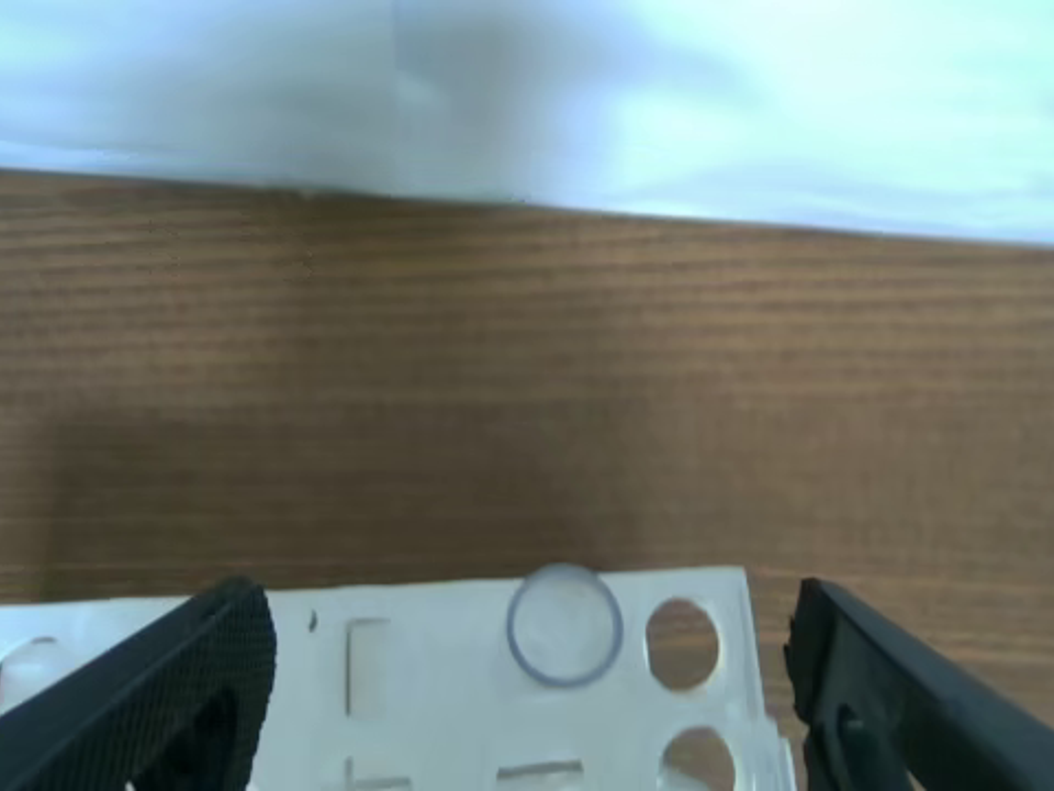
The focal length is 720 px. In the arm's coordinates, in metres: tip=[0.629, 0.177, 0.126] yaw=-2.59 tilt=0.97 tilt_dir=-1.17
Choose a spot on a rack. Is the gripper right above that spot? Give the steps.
Rack: pixel (488, 658)
Spot straight below the gripper: (504, 628)
Offset right in the image ≈ -0.003 m
Offset up in the image ≈ -0.005 m
Image right, in the arm's axes = (cos(yaw), sin(yaw)) = (cos(-2.59), sin(-2.59)) = (-0.852, -0.524)
Image up, in the arm's axes = (-sin(yaw), cos(yaw)) = (0.524, -0.852)
Move = offset right · image right + offset up · image up = -0.003 · (-0.852, -0.524) + (-0.005) · (0.524, -0.852) = (0.000, 0.006) m
Goal = tip + move = (0.629, 0.177) + (0.000, 0.006) = (0.629, 0.183) m
Distance to move = √(0.000² + 0.006²) = 0.006 m
Lined up (within 0.02 m)? 0.006 < 0.02, so yes
